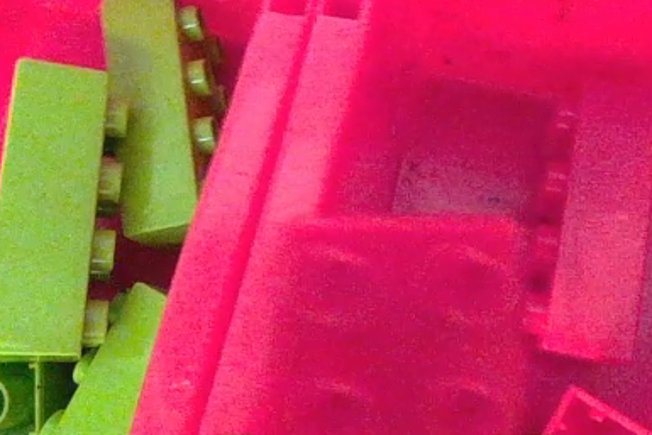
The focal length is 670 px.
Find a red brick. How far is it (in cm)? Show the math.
Pixel: (385, 332)
Edge pixels: (260, 418), (519, 414)
Apparent size = √((519 - 260)² + (418 - 414)²) = 259 px
Actual size ≈ 3.3 cm
Distance = focal length × actual size / apparent size = 670 × 3.3 / 259 = 8.5 cm
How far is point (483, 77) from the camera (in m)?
0.180
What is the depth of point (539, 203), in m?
0.161
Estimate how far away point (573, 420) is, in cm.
13.1
